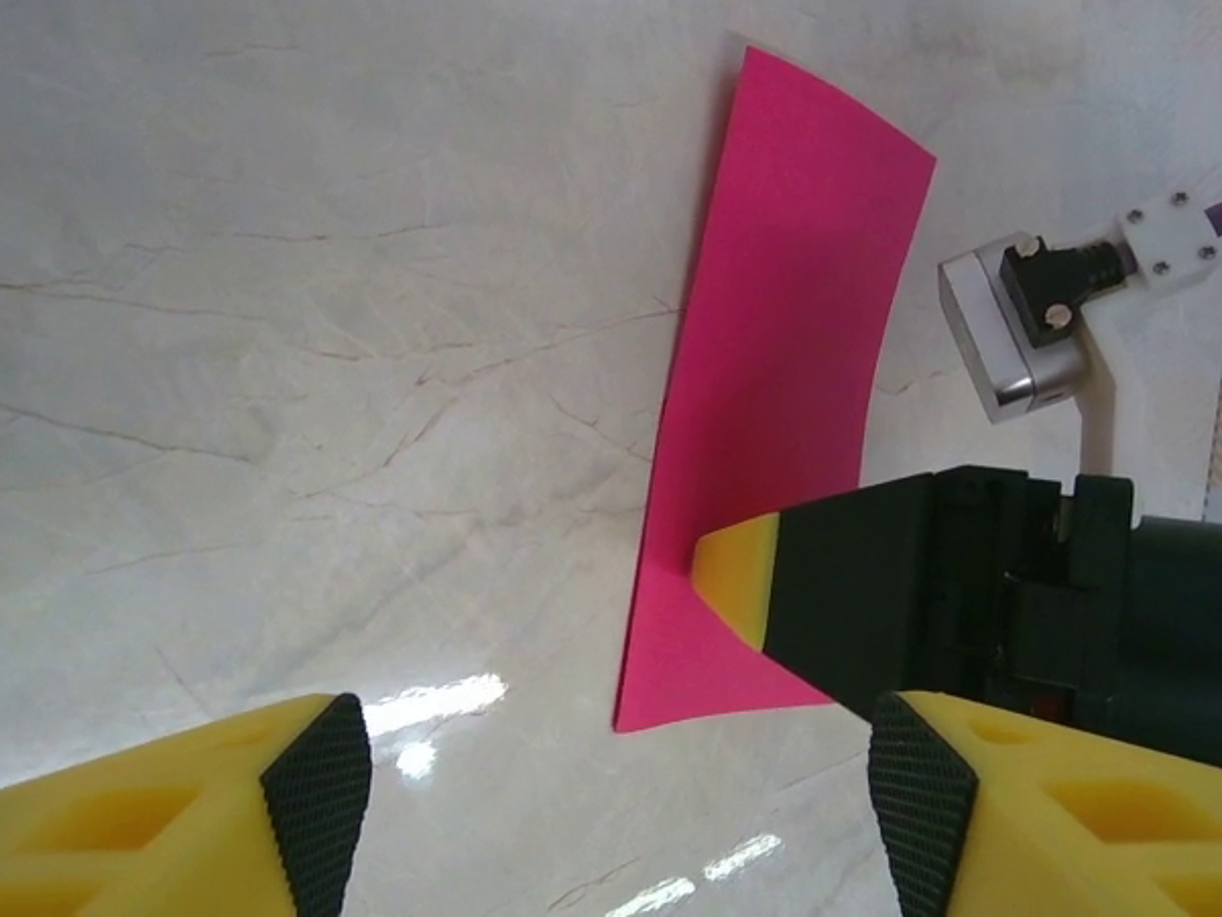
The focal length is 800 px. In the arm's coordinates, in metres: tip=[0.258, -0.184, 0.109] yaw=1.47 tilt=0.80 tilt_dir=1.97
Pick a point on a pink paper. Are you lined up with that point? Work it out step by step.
Pink paper: pixel (818, 194)
Going straight down, the gripper lands at: (309, 571)
Offset right in the picture ≈ 0.162 m
Offset up in the picture ≈ 0.094 m
Picture right, in the arm's axes = (cos(yaw), sin(yaw)) = (cos(1.47), sin(1.47)) = (0.101, 0.995)
Picture up, in the arm's axes = (-sin(yaw), cos(yaw)) = (-0.995, 0.101)
Move = offset right · picture right + offset up · picture up = 0.162 · (0.101, 0.995) + 0.094 · (-0.995, 0.101) = (-0.077, 0.171) m
New position = tip + move = (0.258, -0.184) + (-0.077, 0.171) = (0.181, -0.013) m
Length of the move = √((-0.077)² + 0.171²) = 0.188 m
Lined up (within 0.02 m)? 0.188 ≥ 0.02, so no
